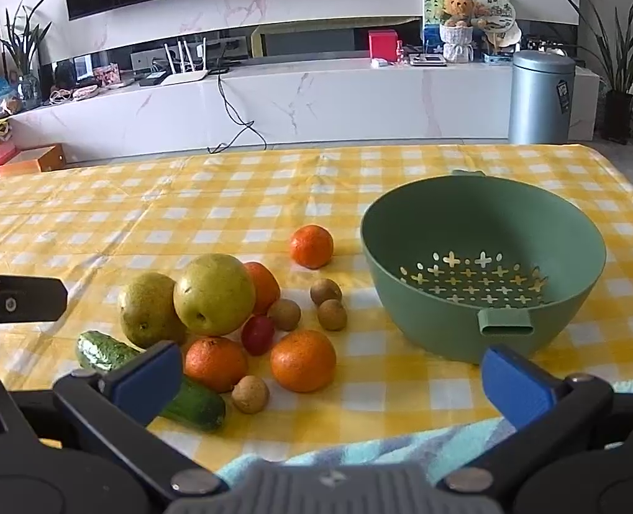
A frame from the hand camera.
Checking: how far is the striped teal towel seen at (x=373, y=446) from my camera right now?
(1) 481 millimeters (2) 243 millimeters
(2) 243 millimeters
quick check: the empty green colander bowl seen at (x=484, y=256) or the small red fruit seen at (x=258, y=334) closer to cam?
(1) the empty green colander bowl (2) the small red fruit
(2) the small red fruit
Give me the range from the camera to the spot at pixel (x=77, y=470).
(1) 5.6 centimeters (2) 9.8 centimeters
(1) 5.6 centimeters
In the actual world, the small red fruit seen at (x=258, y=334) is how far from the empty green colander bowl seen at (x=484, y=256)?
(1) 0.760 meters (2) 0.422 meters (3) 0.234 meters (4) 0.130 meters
(3) 0.234 meters
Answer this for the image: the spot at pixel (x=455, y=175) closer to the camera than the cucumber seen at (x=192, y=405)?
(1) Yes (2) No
(2) No
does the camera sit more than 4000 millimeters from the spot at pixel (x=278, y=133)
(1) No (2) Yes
(1) No
